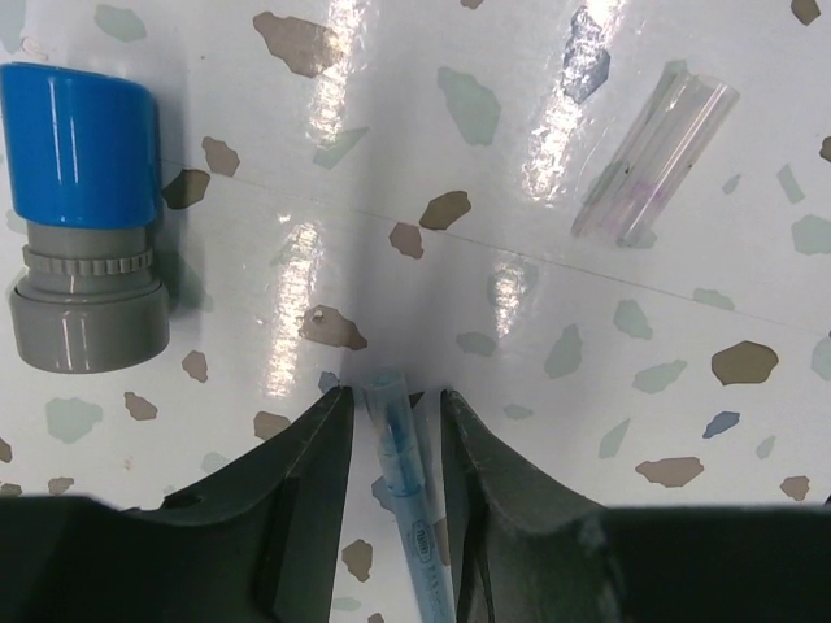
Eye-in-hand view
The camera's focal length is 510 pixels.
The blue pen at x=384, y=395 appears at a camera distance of 147 mm.
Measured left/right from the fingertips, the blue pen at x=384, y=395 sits 3 mm left.
